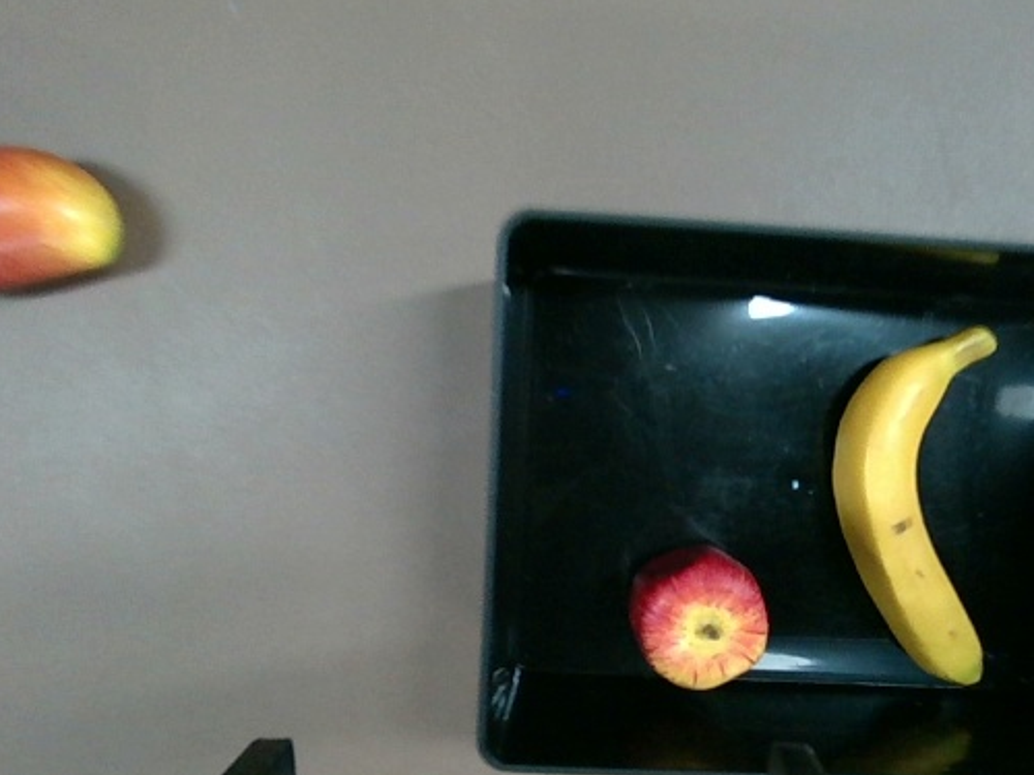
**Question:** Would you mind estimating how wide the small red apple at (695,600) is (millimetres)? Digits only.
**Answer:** 63

